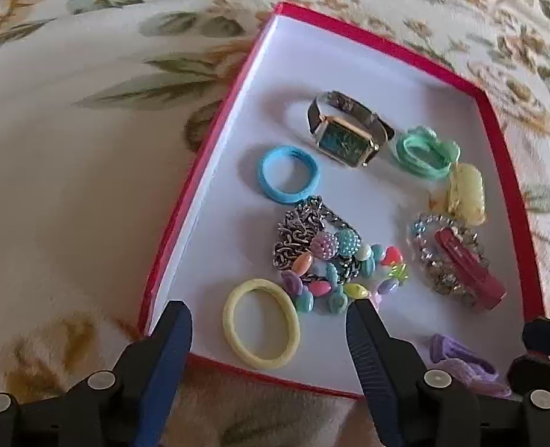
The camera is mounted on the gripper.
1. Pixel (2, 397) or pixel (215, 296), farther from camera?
Pixel (215, 296).
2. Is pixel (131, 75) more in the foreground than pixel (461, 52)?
Yes.
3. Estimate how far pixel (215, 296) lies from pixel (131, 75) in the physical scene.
~16.9 centimetres.
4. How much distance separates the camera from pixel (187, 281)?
~17.0 centimetres.
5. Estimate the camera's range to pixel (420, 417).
~6.9 centimetres.
